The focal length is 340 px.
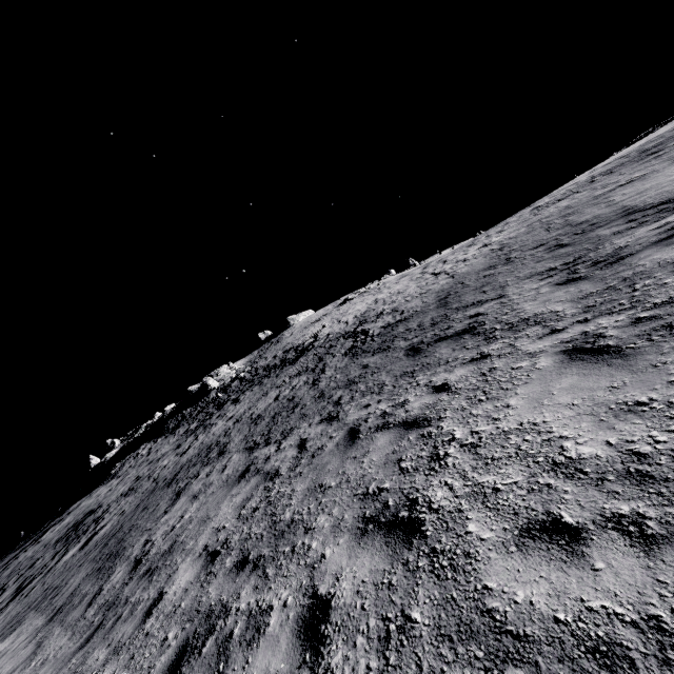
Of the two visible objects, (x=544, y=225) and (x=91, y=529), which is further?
(x=91, y=529)

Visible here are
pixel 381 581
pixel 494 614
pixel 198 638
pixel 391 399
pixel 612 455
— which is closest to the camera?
pixel 494 614

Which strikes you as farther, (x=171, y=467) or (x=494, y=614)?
(x=171, y=467)

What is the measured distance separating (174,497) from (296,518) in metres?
8.73

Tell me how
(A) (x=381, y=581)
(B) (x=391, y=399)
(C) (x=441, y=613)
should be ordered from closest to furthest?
1. (C) (x=441, y=613)
2. (A) (x=381, y=581)
3. (B) (x=391, y=399)

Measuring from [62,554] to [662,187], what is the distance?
25978mm

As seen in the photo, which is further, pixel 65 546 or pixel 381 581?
pixel 65 546

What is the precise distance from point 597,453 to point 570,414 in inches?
27.4

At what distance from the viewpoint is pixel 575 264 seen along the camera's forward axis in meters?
8.35

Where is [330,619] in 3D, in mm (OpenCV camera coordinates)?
(-55, 2260, 2693)

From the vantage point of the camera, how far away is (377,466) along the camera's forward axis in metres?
4.63

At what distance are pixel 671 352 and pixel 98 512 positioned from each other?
25.3 m

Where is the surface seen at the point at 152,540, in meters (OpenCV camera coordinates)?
(-4.90, 5.40, 8.94)

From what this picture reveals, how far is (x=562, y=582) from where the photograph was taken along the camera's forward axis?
1848mm

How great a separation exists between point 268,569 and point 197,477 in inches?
364

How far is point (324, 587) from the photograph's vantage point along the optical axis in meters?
3.09

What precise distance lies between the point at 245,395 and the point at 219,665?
76.5ft

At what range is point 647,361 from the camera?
3.27 metres

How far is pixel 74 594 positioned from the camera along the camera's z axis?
902cm

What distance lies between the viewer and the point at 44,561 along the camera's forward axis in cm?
1608

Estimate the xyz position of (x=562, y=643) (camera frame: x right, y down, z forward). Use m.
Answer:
(1.08, 1.46, 1.60)

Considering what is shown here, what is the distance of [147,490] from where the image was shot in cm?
1573

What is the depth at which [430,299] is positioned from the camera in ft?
49.4
